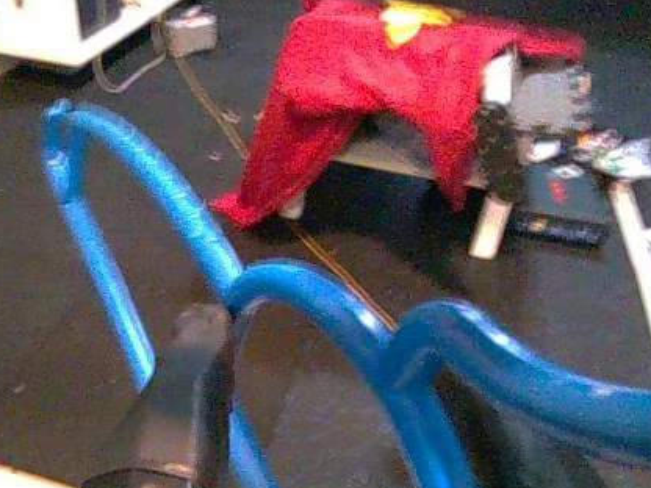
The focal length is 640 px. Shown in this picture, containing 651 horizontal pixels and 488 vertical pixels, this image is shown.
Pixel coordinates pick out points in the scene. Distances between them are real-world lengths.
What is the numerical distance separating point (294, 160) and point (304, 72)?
0.529 feet

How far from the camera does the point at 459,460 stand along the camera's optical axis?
0.070 m

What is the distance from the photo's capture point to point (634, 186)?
1659 mm

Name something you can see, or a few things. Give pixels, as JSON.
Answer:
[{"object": "blue hanger", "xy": [393, 351]}]

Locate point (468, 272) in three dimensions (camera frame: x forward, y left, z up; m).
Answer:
(1.354, -0.296, -0.062)

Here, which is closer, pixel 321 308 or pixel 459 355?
pixel 459 355

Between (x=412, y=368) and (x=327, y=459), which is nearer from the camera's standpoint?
(x=412, y=368)

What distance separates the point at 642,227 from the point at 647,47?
1.614 meters

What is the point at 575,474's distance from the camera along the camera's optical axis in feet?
0.224

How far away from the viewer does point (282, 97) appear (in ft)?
3.772

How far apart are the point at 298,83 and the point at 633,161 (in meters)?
0.942

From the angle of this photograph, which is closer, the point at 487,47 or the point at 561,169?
the point at 487,47

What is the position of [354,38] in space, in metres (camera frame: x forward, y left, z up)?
(1.178, -0.050, 0.375)

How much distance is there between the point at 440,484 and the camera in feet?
0.224

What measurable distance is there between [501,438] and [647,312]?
1394 mm

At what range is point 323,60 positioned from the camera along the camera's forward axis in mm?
1151

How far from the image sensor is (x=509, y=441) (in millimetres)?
71

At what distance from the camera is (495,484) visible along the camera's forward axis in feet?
0.226
